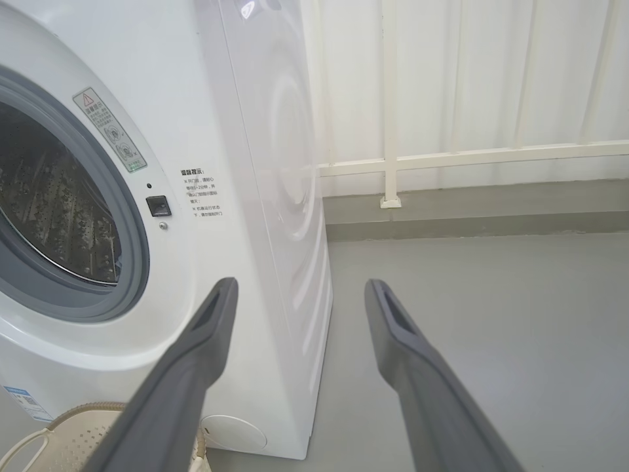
Which is nearer to the camera, would you say: the point at column 597, row 375 or the white railing at column 495, row 155? the point at column 597, row 375
What's the z-distance of the point at column 247, row 380 from the camera? Roughly is fine. approx. 16 inches
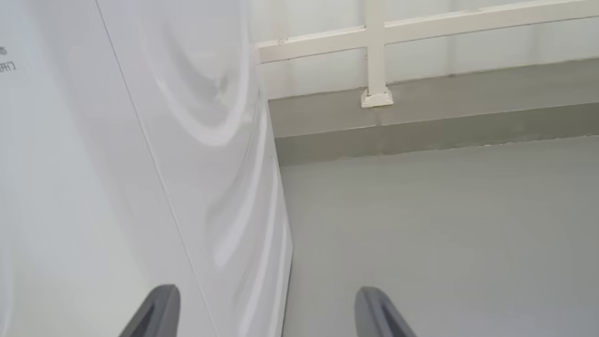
Which is nearer to the camera, would you say: the point at column 129, row 40 or the point at column 208, row 18? the point at column 129, row 40
What's the z-distance of the point at column 212, row 336 from the camera? Roughly is fine. approx. 13 inches
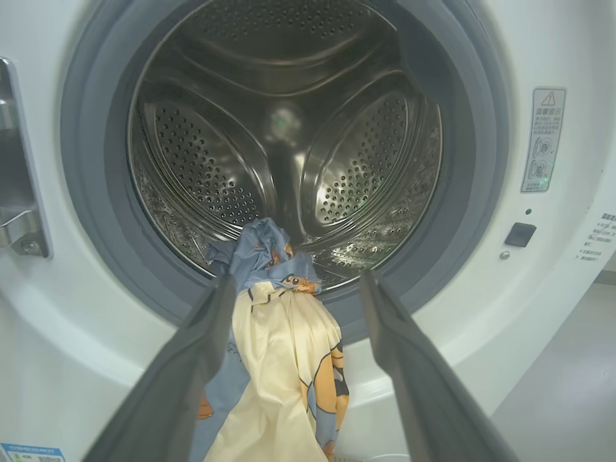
Which is nearer to the camera, would you say: the point at column 273, row 184 or the gasket at column 107, row 225? the gasket at column 107, row 225
What's the z-distance of the steel drum at column 280, row 128 from the camera? Roughly is fine. approx. 22 inches
